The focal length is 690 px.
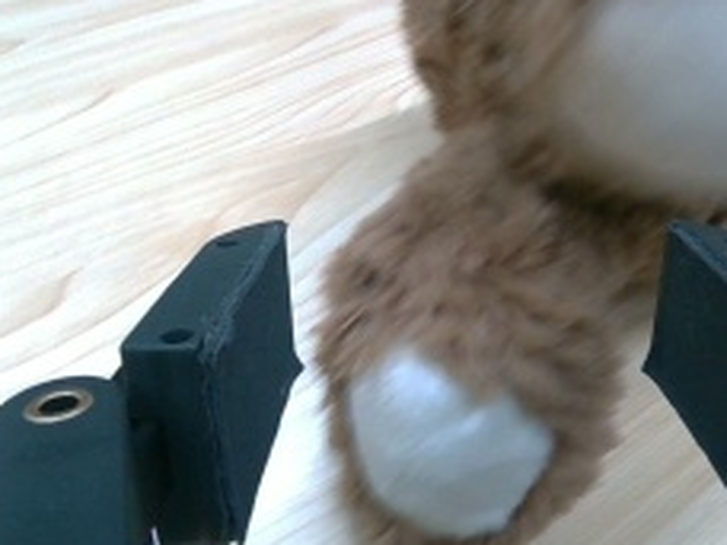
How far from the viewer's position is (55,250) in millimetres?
252

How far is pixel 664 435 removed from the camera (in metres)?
0.196

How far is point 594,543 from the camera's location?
0.573 feet

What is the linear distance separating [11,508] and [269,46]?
0.310 metres

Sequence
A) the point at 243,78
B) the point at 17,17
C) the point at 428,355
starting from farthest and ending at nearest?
the point at 17,17 > the point at 243,78 > the point at 428,355

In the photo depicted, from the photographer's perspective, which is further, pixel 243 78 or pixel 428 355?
pixel 243 78

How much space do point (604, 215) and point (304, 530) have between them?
0.117m

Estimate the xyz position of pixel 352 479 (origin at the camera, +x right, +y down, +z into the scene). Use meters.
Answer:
(-0.003, 0.056, 0.187)

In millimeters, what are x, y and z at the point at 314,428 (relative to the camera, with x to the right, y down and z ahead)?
(-14, 45, 201)

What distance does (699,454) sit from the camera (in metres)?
0.191

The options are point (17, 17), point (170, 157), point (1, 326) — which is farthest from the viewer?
point (17, 17)

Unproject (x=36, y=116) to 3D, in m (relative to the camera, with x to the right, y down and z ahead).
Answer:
(-0.134, -0.065, 0.305)

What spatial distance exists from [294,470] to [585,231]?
0.337ft

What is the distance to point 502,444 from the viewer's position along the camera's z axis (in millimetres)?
147

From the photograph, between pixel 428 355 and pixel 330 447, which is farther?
pixel 330 447

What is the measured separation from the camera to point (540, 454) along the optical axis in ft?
0.490

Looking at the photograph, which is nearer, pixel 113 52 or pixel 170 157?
pixel 170 157

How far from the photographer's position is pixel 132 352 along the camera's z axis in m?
0.079

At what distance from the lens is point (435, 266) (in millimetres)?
167

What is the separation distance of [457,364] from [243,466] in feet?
0.228

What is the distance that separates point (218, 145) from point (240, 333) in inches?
8.46

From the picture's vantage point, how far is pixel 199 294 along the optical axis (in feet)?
0.300

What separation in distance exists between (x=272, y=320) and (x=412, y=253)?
0.072 m
